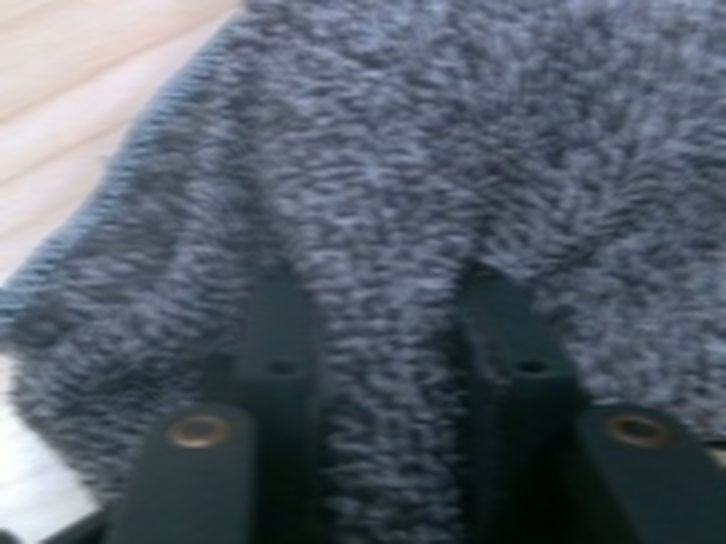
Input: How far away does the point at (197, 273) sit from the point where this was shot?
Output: 3.7 in
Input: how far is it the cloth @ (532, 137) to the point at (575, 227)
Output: 0.5 in
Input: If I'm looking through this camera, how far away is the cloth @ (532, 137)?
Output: 3.7 in
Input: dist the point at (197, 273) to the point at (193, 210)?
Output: 0.4 in
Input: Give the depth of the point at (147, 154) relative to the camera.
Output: 3.9 in
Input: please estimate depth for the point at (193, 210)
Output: 3.8 in
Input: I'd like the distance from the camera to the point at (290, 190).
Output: 3.5 in
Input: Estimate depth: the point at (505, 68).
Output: 3.7 in
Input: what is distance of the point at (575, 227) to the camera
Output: 3.7 in
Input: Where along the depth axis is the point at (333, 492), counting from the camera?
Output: 3.1 in
